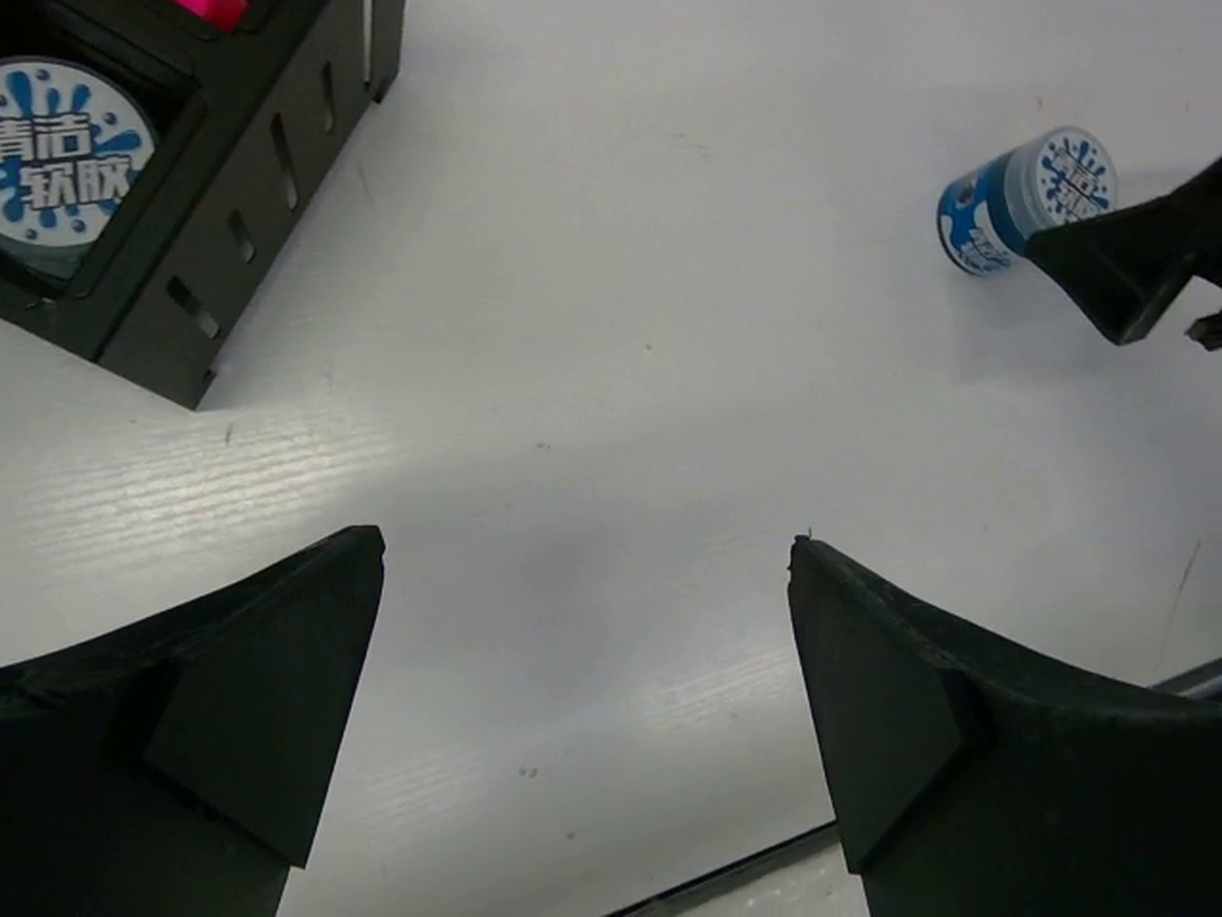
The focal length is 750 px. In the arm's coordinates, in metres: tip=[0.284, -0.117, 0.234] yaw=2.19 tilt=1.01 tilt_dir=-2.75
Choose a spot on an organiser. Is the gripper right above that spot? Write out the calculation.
Organiser: pixel (230, 211)
Going straight down, the gripper lands at: (445, 539)
Error right in the picture ≈ -0.084 m
Error up in the picture ≈ 0.106 m
Picture right, in the arm's axes = (cos(yaw), sin(yaw)) = (cos(2.19), sin(2.19)) = (-0.580, 0.814)
Picture up, in the arm's axes = (-sin(yaw), cos(yaw)) = (-0.814, -0.580)
Move = error right × picture right + error up × picture up = -0.084 × (-0.580, 0.814) + 0.106 × (-0.814, -0.580) = (-0.038, -0.130) m
Target = tip + move = (0.284, -0.117) + (-0.038, -0.130) = (0.246, -0.247) m
Length of the move = √((-0.038)² + (-0.130)²) = 0.135 m
Lined up (within 0.02 m)? 0.135 ≥ 0.02, so no
